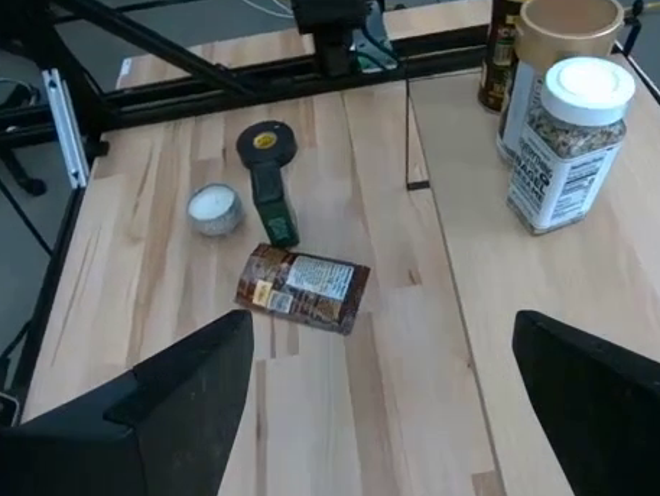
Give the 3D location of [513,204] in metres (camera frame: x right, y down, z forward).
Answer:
(0.130, -0.031, 0.327)

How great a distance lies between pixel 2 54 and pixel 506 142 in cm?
289.6

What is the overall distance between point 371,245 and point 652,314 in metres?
0.283

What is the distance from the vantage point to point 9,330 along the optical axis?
55.70 inches

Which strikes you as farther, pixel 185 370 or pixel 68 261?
pixel 68 261

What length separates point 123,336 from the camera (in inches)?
19.22

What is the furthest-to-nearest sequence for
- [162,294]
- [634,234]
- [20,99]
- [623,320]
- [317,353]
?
[20,99], [162,294], [317,353], [634,234], [623,320]

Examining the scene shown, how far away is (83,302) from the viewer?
20.48 inches

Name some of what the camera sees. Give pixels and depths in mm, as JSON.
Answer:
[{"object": "flat brown packet", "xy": [304, 287], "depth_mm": 480}]

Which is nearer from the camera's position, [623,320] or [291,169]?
[623,320]

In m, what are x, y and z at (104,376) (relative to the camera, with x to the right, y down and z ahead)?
(-0.222, 0.127, 0.465)

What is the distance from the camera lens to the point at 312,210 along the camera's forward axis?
21.76 inches

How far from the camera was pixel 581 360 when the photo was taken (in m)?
0.079

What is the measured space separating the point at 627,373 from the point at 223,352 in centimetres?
6.7

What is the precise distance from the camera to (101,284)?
1.748 feet

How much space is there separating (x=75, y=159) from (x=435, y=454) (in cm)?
57.1

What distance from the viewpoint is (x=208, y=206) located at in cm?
53.5

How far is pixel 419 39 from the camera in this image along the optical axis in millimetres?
694
